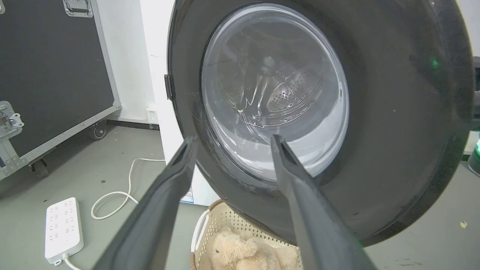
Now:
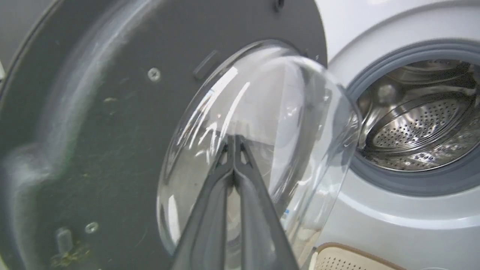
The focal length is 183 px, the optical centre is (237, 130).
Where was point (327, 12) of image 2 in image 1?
out of view
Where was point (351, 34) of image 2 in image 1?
out of view
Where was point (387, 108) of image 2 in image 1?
[270, 77]
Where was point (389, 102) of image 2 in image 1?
[271, 71]
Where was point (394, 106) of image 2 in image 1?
[275, 75]
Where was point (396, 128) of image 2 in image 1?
[280, 94]
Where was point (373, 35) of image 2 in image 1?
out of view
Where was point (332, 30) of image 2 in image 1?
out of view
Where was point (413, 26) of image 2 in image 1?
out of view
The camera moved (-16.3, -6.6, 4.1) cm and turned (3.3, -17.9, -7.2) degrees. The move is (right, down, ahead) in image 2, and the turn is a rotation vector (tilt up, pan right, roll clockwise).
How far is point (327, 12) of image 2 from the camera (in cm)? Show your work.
Match in image 1: out of view, so can't triangulate
Depth by eye ≈ 35.4 cm
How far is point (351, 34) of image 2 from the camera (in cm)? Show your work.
Match in image 1: out of view, so can't triangulate
Depth by eye ≈ 35.0 cm
